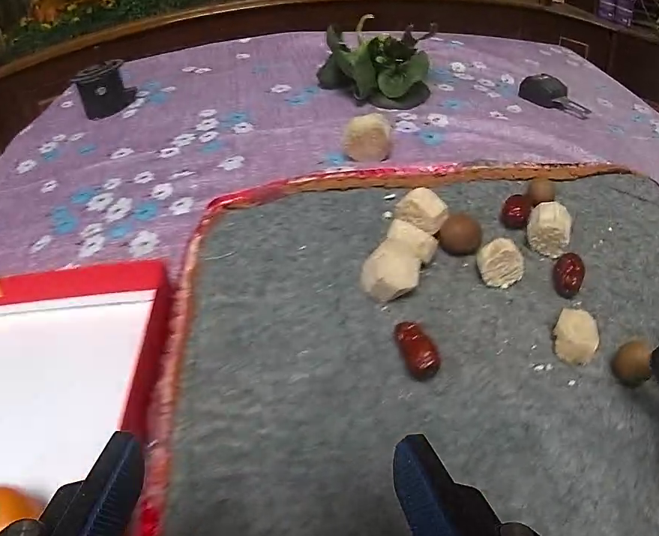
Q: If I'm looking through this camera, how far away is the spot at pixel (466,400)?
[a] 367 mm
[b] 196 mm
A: b
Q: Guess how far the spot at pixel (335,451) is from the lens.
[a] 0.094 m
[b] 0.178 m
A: b
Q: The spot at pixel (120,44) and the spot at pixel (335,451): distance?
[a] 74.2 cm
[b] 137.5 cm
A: b
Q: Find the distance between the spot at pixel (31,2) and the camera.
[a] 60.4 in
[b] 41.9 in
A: b
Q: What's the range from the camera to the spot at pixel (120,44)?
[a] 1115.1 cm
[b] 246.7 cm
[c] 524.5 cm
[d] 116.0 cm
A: d
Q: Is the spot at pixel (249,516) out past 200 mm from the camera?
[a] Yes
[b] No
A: b
